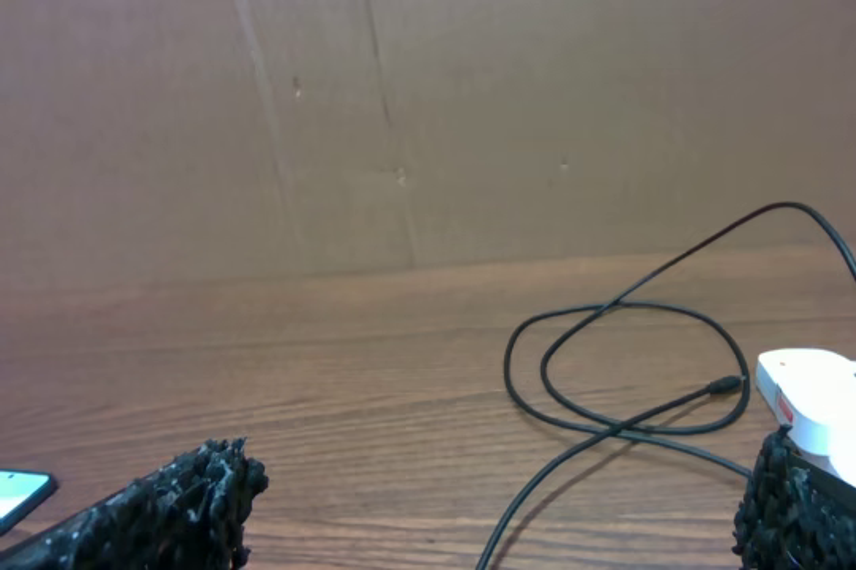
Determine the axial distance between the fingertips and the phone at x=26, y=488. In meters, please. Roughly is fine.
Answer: 0.19
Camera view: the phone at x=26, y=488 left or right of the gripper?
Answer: left
